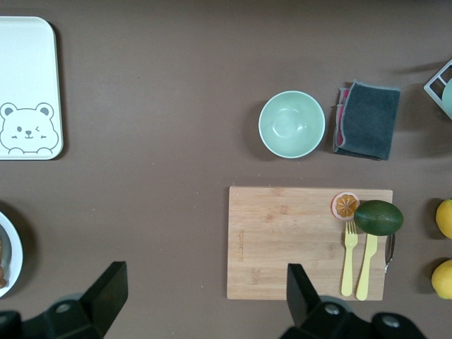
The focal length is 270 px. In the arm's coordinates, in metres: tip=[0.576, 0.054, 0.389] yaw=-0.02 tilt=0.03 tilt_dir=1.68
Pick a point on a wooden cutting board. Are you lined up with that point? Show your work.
Wooden cutting board: at (281, 226)
Going straight down, the gripper lands at: (221, 184)
Gap right in the image ≈ 0.120 m
Gap up in the image ≈ -0.087 m
Image right, in the arm's axes = (cos(yaw), sin(yaw)) = (cos(-0.02), sin(-0.02)) = (1.000, -0.020)
Image up, in the arm's axes = (-sin(yaw), cos(yaw)) = (0.020, 1.000)
Move = gap right * image right + gap up * image up = 0.120 * (1.000, -0.020) + (-0.087) * (0.020, 1.000) = (0.118, -0.089) m
New position = tip + move = (0.576, 0.054) + (0.118, -0.089) = (0.694, -0.035) m
Length of the move = sqrt(0.118^2 + (-0.089)^2) = 0.148 m
Lined up (within 0.02 m)? 0.148 >= 0.02, so no
